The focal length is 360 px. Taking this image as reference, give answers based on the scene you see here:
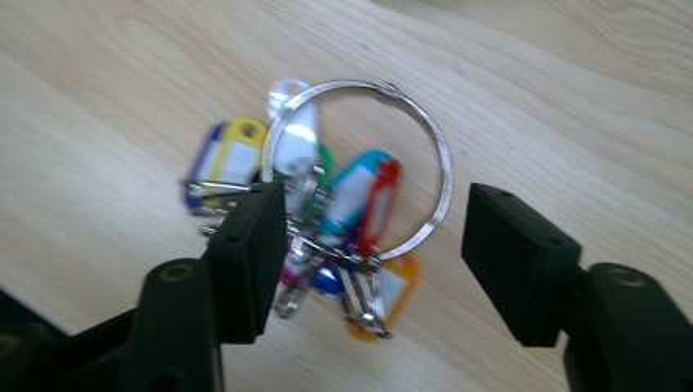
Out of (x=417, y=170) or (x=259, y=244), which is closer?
(x=259, y=244)

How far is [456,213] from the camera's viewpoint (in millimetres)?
174

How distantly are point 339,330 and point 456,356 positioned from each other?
0.06 metres

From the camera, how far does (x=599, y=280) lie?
0.07 meters

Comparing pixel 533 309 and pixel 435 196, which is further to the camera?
pixel 435 196

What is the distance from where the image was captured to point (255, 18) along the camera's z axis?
173 millimetres

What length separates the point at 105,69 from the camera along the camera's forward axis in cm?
17.2

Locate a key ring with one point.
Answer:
(360, 164)

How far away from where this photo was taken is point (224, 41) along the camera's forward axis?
0.17 meters

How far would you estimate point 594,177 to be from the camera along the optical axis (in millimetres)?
176

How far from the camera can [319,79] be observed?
0.17 metres

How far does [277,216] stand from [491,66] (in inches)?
5.52

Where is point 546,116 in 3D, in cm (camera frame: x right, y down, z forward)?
(10.1, -4.0, 17.6)

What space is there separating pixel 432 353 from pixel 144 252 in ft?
0.49

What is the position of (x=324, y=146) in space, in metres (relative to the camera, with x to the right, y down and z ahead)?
(-0.010, -0.024, 0.171)

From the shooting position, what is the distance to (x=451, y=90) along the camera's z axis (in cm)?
17.5

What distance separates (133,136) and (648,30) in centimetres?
26.2
